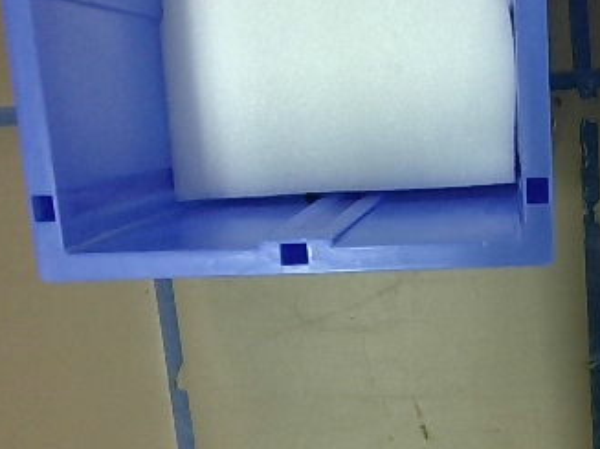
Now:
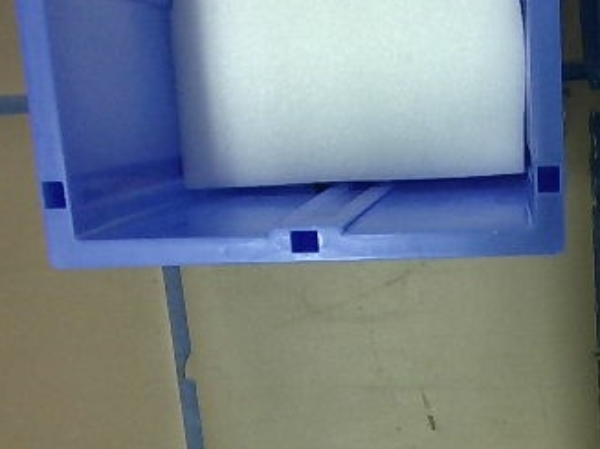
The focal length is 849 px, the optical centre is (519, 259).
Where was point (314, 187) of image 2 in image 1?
[305, 198]
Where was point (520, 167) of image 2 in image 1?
[510, 177]
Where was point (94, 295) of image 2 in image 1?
[86, 307]
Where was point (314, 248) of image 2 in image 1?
[304, 260]
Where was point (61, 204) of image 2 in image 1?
[51, 217]
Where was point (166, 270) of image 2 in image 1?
[157, 282]
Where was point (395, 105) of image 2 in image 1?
[385, 116]
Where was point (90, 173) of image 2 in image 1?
[80, 186]
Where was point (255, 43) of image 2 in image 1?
[246, 54]
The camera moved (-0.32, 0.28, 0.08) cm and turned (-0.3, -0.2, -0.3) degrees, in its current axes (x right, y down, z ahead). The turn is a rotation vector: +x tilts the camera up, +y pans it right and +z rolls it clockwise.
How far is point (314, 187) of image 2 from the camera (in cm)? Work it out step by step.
Match in image 1: (305, 198)
Lens distortion: small
Without the rotation = (305, 198) rotated by (0.3, 0.2, 0.3) degrees = (308, 192)
Disparity in x = 308 − 314 = -6 px, too small to triangulate
Estimated depth ≈ 43.8 cm
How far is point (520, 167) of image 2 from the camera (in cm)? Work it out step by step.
Match in image 1: (510, 177)
Lens distortion: small
Without the rotation = (510, 177) rotated by (0.3, 0.2, 0.3) degrees = (513, 172)
Disparity in x = 513 − 520 = -7 px, too small to triangulate
Estimated depth ≈ 43.3 cm
